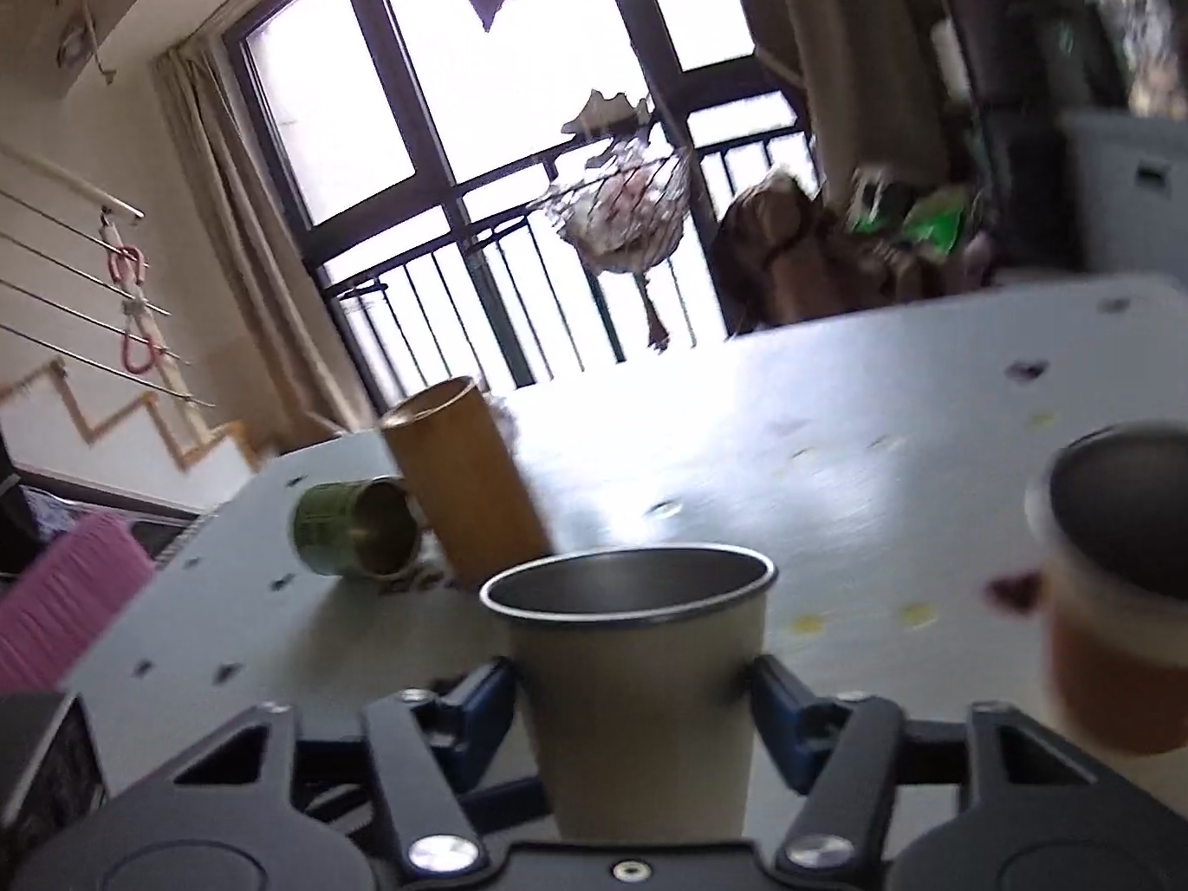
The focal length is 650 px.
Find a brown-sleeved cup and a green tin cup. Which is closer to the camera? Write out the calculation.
Brown-sleeved cup: at (443, 437), depth ≈ 34.8 cm
Green tin cup: at (361, 530), depth ≈ 41.5 cm
Comparison: 34.8 < 41.5
Closer to the camera: brown-sleeved cup
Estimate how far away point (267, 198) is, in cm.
201.7
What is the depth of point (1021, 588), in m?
0.25
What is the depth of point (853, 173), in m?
1.54
